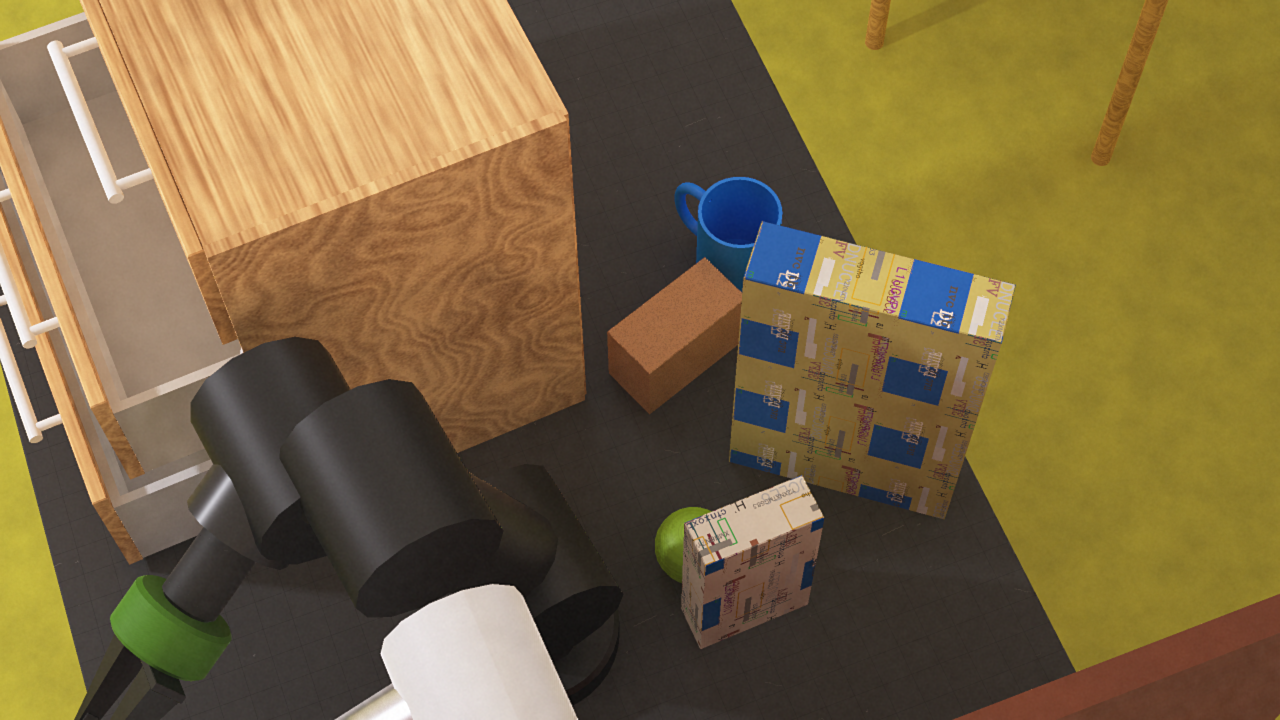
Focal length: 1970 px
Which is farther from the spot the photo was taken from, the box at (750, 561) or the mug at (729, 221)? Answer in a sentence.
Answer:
The mug sits farther back.
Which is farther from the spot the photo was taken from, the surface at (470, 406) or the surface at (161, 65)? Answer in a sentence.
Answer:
The surface at (470, 406) sits farther back.
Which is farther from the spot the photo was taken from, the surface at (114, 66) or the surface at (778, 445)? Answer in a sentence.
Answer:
The surface at (778, 445) sits farther back.
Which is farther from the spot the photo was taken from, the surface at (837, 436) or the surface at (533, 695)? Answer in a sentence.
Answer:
The surface at (837, 436) sits farther back.
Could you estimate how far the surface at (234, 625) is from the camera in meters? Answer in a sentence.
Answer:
It's roughly 1.63 m from the lens.
